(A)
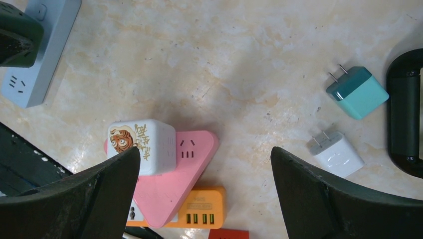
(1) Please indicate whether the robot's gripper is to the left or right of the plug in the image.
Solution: left
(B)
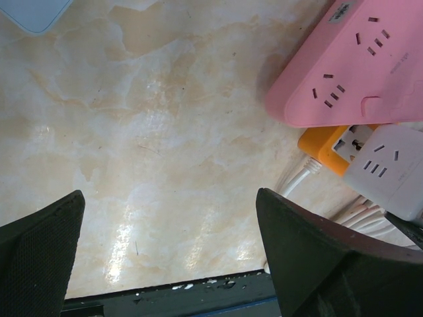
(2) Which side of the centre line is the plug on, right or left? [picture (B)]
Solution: right
